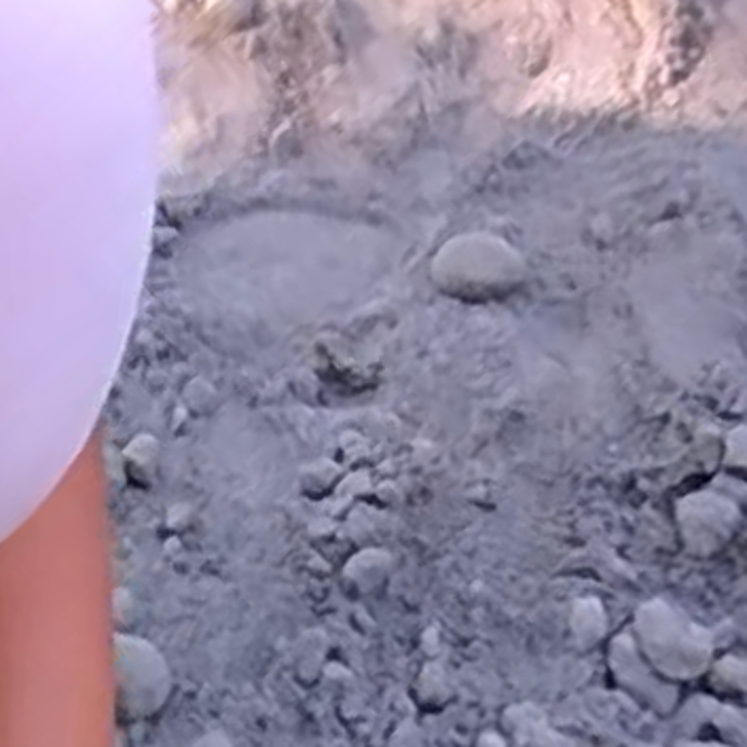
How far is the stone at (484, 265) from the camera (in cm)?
61.9
